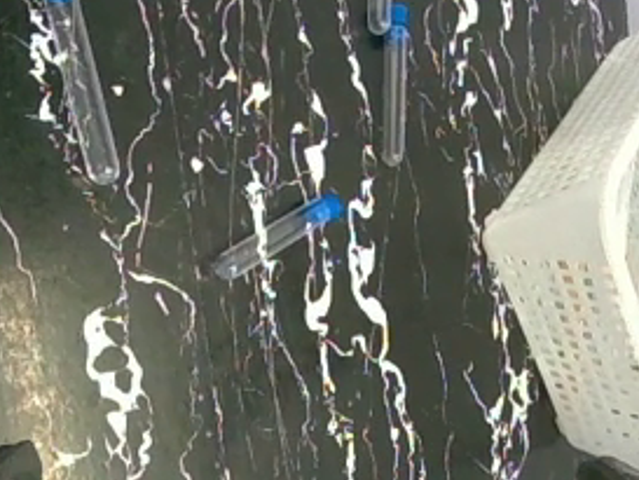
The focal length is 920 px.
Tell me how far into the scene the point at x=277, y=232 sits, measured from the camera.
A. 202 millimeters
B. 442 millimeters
B
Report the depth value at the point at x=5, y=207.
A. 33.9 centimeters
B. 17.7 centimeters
A
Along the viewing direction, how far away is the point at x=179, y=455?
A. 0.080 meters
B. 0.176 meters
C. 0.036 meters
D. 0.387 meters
D
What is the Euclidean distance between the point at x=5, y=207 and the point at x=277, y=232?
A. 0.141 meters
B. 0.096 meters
A
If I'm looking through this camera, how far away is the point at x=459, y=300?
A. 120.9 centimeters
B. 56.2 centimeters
B
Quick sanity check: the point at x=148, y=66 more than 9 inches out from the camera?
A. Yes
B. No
A
